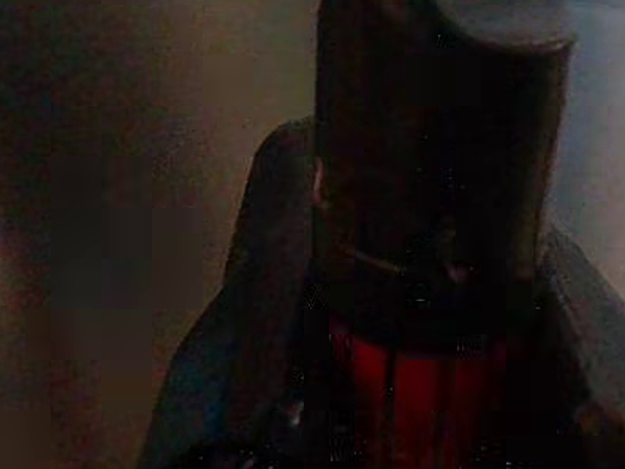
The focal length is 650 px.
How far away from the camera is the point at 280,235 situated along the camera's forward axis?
75 mm

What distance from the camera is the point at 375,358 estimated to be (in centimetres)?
6.5

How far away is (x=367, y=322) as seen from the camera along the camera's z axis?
6.3 cm

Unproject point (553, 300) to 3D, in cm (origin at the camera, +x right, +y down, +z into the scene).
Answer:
(2.5, 0.7, 6.5)

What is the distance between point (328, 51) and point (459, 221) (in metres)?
0.019

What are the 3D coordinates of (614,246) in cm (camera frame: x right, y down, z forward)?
(24.8, 1.0, 51.2)

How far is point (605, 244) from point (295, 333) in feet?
1.695

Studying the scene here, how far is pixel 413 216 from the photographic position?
5.6 cm

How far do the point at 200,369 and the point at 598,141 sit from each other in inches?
19.03

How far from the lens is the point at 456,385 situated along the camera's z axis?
66mm

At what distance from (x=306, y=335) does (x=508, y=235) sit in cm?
2.2

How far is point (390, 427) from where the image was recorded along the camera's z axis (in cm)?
6.9

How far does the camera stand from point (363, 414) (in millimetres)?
69

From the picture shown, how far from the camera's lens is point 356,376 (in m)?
0.067

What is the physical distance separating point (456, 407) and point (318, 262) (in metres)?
0.021

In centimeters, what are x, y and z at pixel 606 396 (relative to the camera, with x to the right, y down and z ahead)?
(2.6, 1.4, 5.7)

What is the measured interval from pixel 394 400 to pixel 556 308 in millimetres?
19

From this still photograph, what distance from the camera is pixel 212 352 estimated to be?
0.064 meters
